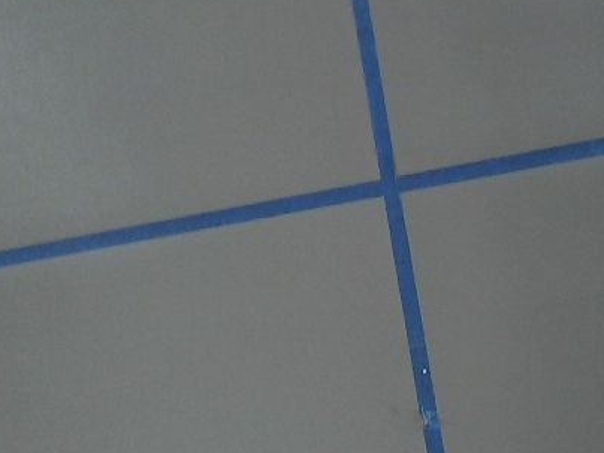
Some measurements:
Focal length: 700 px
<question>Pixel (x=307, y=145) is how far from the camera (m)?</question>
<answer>0.42</answer>
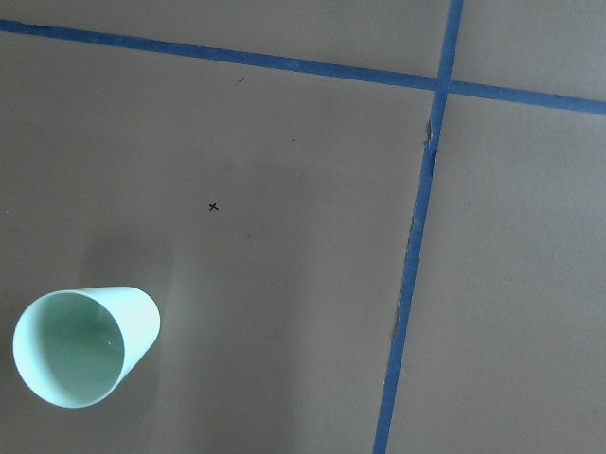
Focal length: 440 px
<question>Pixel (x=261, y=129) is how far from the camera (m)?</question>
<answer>0.36</answer>
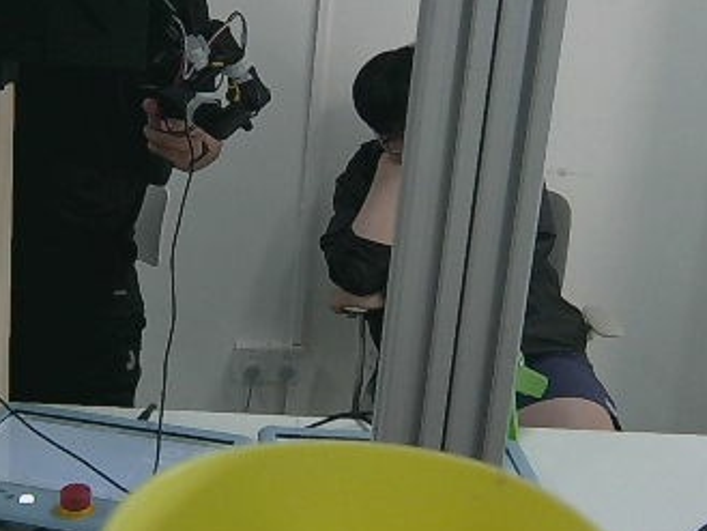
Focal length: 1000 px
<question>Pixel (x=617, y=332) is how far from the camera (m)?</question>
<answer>2.18</answer>
